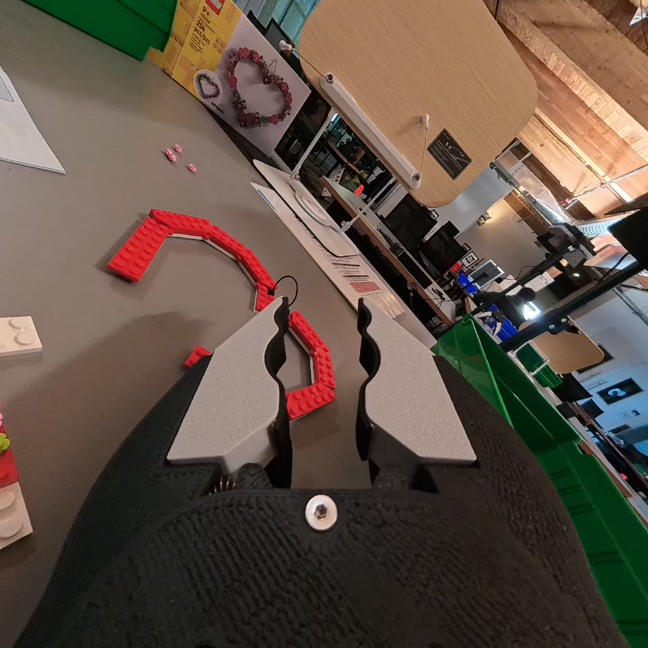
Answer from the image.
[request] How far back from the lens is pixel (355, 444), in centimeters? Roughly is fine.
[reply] 21 cm
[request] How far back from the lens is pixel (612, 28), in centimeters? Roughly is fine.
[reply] 287 cm
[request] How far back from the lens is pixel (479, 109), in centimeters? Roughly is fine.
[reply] 43 cm
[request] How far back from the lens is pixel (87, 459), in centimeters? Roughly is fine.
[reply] 10 cm
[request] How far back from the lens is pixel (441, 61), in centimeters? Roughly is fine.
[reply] 41 cm
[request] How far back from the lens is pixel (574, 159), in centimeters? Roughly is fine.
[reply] 480 cm
